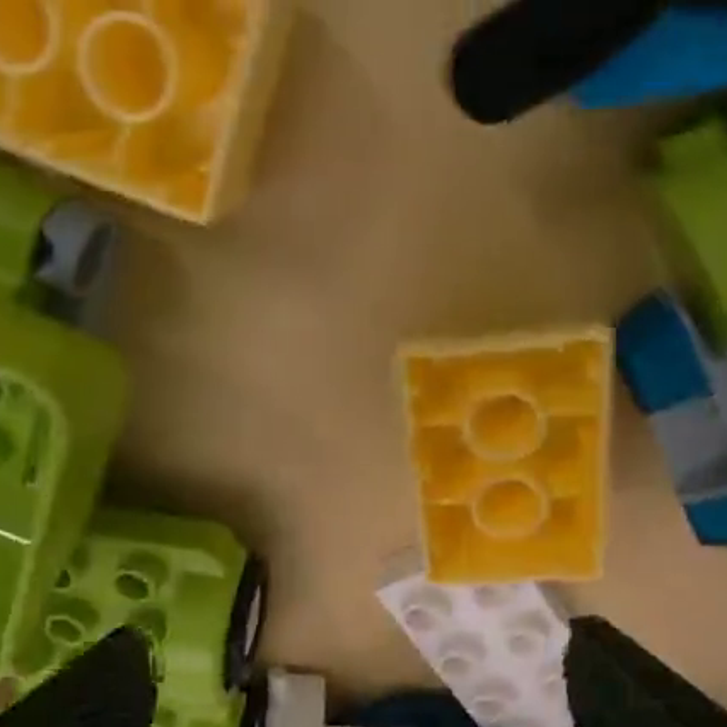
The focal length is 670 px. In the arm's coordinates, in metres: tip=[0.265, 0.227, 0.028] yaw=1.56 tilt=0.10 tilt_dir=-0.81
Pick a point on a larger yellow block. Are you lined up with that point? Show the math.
Larger yellow block: pixel (215, 144)
Spot straight below the gripper: (378, 446)
Offset right in the image ≈ -0.024 m
Offset up in the image ≈ 0.063 m
Image right, in the arm's axes = (cos(yaw), sin(yaw)) = (cos(1.56), sin(1.56)) = (0.011, 1.000)
Image up, in the arm's axes = (-sin(yaw), cos(yaw)) = (-1.000, 0.011)
Move = offset right × image right + offset up × image up = -0.024 × (0.011, 1.000) + 0.063 × (-1.000, 0.011) = (-0.063, -0.023) m
New position = tip + move = (0.265, 0.227) + (-0.063, -0.023) = (0.202, 0.204) m
Length of the move = √((-0.063)² + (-0.023)²) = 0.067 m
Lined up (within 0.02 m)? 0.067 ≥ 0.02, so no
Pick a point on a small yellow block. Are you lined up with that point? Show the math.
Small yellow block: pixel (505, 458)
Spot straight below the gripper: (378, 446)
Offset right in the image ≈ 0.023 m
Offset up in the image ≈ 0.012 m
Image right, in the arm's axes = (cos(yaw), sin(yaw)) = (cos(1.56), sin(1.56)) = (0.011, 1.000)
Image up, in the arm's axes = (-sin(yaw), cos(yaw)) = (-1.000, 0.011)
Move = offset right × image right + offset up × image up = 0.023 × (0.011, 1.000) + 0.012 × (-1.000, 0.011) = (-0.012, 0.023) m
New position = tip + move = (0.265, 0.227) + (-0.012, 0.023) = (0.253, 0.250) m
Length of the move = √((-0.012)² + 0.023²) = 0.026 m
Lined up (within 0.02 m)? 0.026 ≥ 0.02, so no
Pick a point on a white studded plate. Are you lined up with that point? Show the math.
White studded plate: pixel (488, 668)
Spot straight below the gripper: (378, 446)
Offset right in the image ≈ 0.027 m
Offset up in the image ≈ -0.054 m
Image right, in the arm's axes = (cos(yaw), sin(yaw)) = (cos(1.56), sin(1.56)) = (0.011, 1.000)
Image up, in the arm's axes = (-sin(yaw), cos(yaw)) = (-1.000, 0.011)
Move = offset right × image right + offset up × image up = 0.027 × (0.011, 1.000) + (-0.054) × (-1.000, 0.011) = (0.054, 0.026) m
New position = tip + move = (0.265, 0.227) + (0.054, 0.026) = (0.319, 0.253) m
Length of the move = √(0.054² + 0.026²) = 0.060 m
Lined up (within 0.02 m)? 0.060 ≥ 0.02, so no
